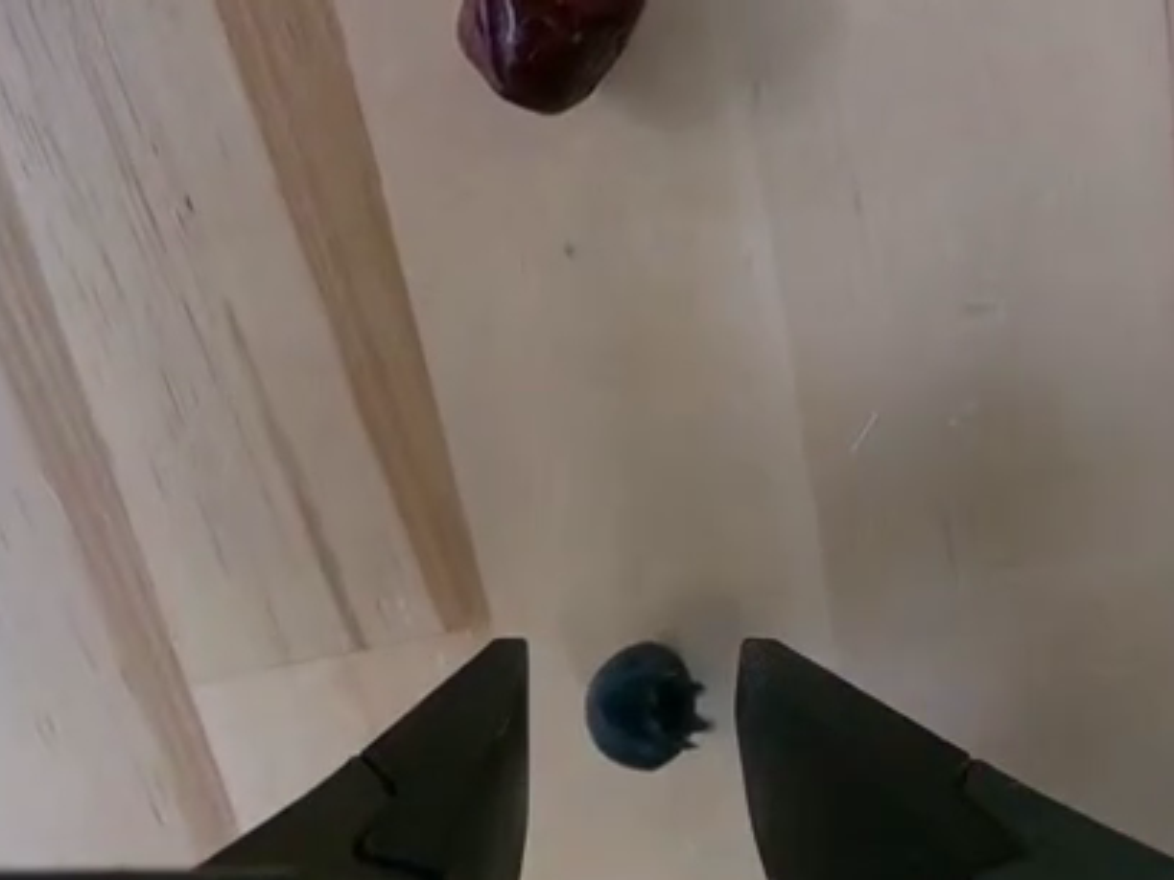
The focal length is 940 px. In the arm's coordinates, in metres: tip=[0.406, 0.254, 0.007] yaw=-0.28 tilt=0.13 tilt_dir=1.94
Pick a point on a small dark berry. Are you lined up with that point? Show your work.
Small dark berry: pixel (643, 706)
Where the gripper would land: (650, 661)
Offset right in the picture ~ -0.002 m
Offset up in the picture ~ -0.006 m
Picture right, in the arm's axes = (cos(yaw), sin(yaw)) = (cos(-0.28), sin(-0.28)) = (0.961, -0.276)
Picture up, in the arm's axes = (-sin(yaw), cos(yaw)) = (0.276, 0.961)
Move = offset right * picture right + offset up * picture up = -0.002 * (0.961, -0.276) + (-0.006) * (0.276, 0.961) = (-0.004, -0.005) m
Goal = tip + move = (0.406, 0.254) + (-0.004, -0.005) = (0.402, 0.249) m
Distance to move = sqrt((-0.004)**2 + (-0.005)**2) = 0.006 m
Lined up (within 0.02 m)? 0.006 < 0.02, so yes
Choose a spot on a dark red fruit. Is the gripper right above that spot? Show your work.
Dark red fruit: pixel (551, 44)
Where the gripper would land: (650, 661)
Offset right in the picture ~ -0.011 m
Offset up in the picture ~ 0.069 m
Picture right, in the arm's axes = (cos(yaw), sin(yaw)) = (cos(-0.28), sin(-0.28)) = (0.961, -0.276)
Picture up, in the arm's axes = (-sin(yaw), cos(yaw)) = (0.276, 0.961)
Move = offset right * picture right + offset up * picture up = -0.011 * (0.961, -0.276) + 0.069 * (0.276, 0.961) = (0.008, 0.069) m
Goal = tip + move = (0.406, 0.254) + (0.008, 0.069) = (0.414, 0.323) m
Distance to move = sqrt(0.008**2 + 0.069**2) = 0.069 m
Lined up (within 0.02 m)? 0.069 >= 0.02, so no
